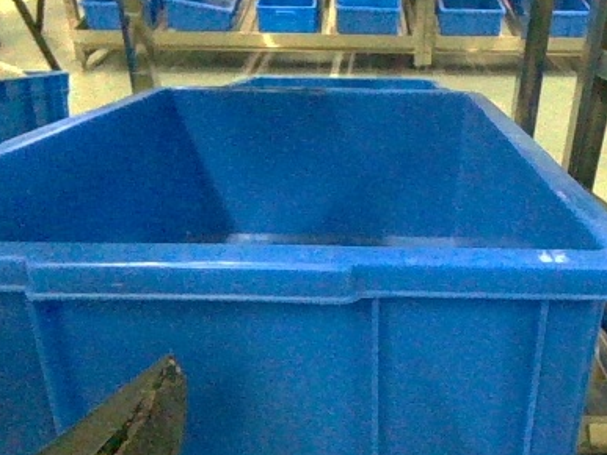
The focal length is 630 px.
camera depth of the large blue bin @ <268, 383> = 26.2 cm
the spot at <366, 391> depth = 26.1 cm
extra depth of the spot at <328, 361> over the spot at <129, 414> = 17.0 cm
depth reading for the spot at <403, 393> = 26.0 cm
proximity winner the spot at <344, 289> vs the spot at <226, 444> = the spot at <344, 289>
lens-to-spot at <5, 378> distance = 27.7 cm
